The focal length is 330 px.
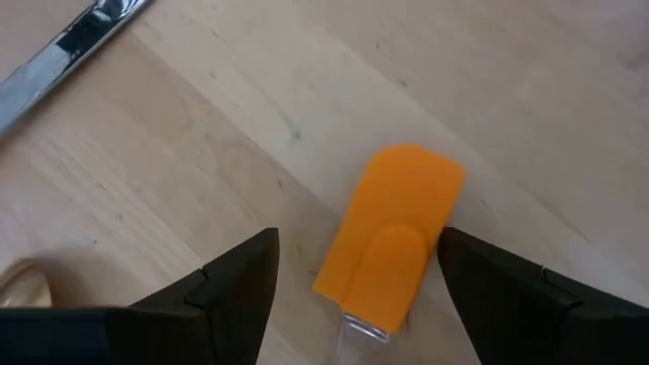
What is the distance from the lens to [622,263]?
0.101 meters

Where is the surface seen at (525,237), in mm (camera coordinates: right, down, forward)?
(65, 17, 106)

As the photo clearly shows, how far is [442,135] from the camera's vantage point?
0.110 m

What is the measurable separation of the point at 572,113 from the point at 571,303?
0.234 ft

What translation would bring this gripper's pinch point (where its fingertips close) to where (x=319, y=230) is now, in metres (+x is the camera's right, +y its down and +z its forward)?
(-0.013, -0.002, 0.008)

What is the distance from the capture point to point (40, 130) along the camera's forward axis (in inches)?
5.39

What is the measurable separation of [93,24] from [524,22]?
0.514 feet

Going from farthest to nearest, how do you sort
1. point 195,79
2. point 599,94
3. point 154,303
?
1. point 195,79
2. point 599,94
3. point 154,303

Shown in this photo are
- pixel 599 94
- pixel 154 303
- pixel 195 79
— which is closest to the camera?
pixel 154 303

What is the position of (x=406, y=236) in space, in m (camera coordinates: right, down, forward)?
(0.026, 0.016, 0.105)

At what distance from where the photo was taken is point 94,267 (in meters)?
0.134

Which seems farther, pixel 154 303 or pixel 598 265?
pixel 598 265

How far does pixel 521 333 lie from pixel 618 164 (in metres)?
0.071

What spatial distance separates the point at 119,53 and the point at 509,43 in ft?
0.472

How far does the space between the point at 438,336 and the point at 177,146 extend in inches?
4.59

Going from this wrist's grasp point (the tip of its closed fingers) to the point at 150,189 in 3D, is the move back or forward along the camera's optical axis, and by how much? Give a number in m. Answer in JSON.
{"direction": "forward", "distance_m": 0.020}

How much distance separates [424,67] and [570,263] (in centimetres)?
7.8

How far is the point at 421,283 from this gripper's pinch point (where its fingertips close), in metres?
0.026

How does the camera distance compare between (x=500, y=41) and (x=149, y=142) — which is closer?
(x=500, y=41)

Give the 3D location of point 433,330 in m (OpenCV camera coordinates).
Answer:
(0.036, 0.049, 0.111)

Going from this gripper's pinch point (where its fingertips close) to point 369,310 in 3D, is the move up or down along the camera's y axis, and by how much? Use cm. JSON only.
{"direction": "down", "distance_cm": 2.2}

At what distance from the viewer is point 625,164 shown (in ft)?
0.330

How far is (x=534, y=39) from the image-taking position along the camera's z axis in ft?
0.343

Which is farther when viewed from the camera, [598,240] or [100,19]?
[100,19]

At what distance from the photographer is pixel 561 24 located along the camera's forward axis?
103 mm

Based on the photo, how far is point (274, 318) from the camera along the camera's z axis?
0.121 metres

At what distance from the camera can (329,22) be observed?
11.6 cm
